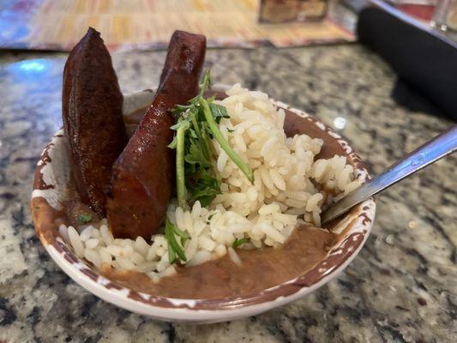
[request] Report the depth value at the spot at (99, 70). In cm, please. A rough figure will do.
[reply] I'd estimate 28 cm.
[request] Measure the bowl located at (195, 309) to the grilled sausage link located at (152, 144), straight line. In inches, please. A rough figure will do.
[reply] Straight line: 3 in.
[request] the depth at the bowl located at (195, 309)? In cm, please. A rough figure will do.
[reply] Maybe 22 cm.
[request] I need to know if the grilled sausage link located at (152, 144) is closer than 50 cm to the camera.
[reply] yes
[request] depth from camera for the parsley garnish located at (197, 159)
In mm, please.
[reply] About 262 mm.
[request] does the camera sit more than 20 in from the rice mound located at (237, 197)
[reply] no
